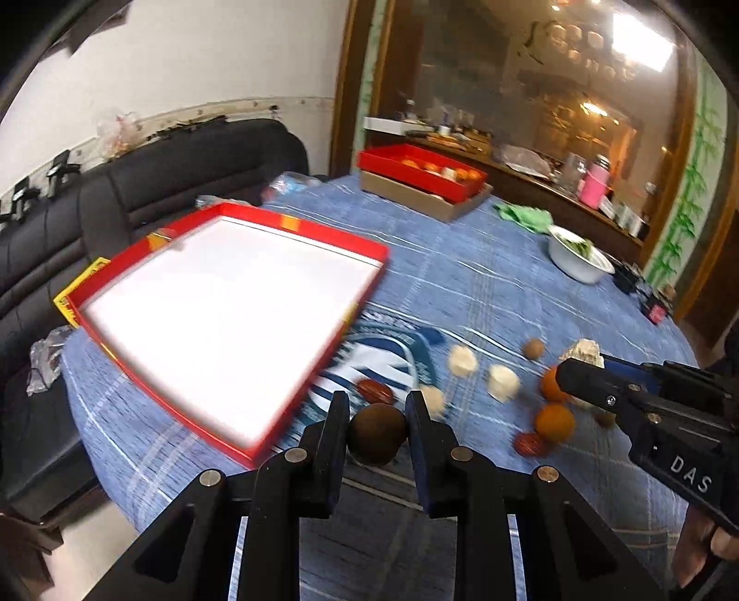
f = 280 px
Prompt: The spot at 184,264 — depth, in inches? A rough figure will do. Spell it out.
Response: Ten inches.

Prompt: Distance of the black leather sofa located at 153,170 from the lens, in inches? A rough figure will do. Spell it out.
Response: Twenty-seven inches.

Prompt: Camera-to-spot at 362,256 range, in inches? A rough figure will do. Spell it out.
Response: Thirteen inches.

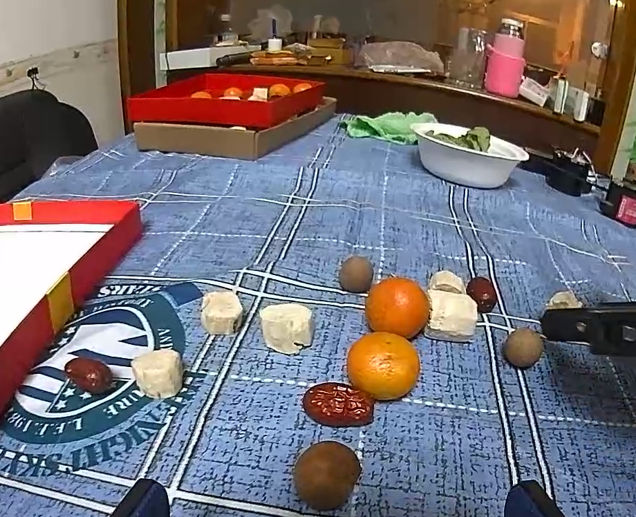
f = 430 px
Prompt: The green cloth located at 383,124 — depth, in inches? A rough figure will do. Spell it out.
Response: Twenty-six inches.

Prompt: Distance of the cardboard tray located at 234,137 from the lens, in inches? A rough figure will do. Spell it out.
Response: Twenty inches.

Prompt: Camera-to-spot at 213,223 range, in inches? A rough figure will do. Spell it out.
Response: Fourteen inches.

